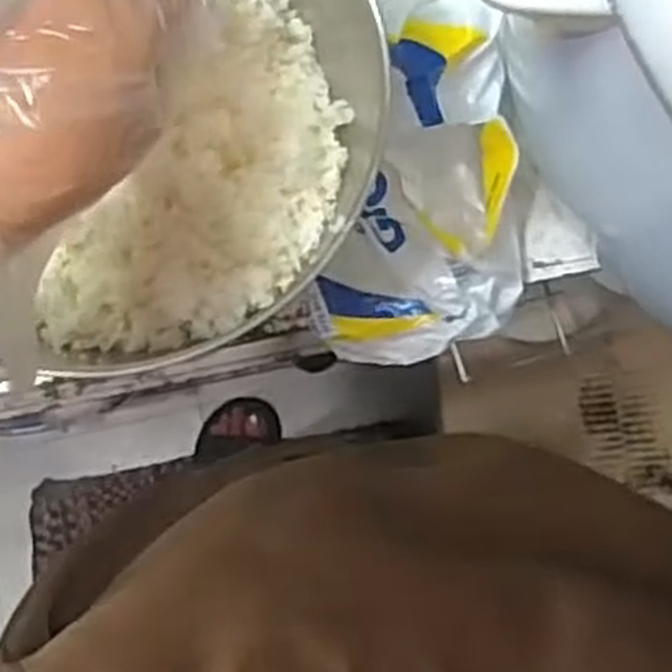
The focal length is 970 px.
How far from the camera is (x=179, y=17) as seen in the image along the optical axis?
32.8 centimetres

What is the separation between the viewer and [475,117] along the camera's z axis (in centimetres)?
47.7

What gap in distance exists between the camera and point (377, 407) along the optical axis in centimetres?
129.8

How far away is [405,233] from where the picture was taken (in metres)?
0.48

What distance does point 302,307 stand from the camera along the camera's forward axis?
532mm

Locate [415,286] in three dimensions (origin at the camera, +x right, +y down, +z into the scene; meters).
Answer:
(0.038, -0.026, 0.489)

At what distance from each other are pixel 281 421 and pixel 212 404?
0.10 metres

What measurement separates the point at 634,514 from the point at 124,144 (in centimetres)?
22.2

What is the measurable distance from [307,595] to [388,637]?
0.072 ft

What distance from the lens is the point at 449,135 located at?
525 mm

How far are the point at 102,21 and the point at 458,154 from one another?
10.58 inches

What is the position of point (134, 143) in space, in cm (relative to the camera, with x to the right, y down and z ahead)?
(-6.6, -6.3, 30.8)

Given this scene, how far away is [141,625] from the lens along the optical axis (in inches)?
9.77

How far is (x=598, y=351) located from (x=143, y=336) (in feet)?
1.96

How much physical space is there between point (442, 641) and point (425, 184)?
1.021 feet

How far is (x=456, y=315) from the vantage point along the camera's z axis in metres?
0.49

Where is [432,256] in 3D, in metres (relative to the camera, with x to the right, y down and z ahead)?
(0.046, -0.041, 0.483)

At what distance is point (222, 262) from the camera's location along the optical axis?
0.45 m
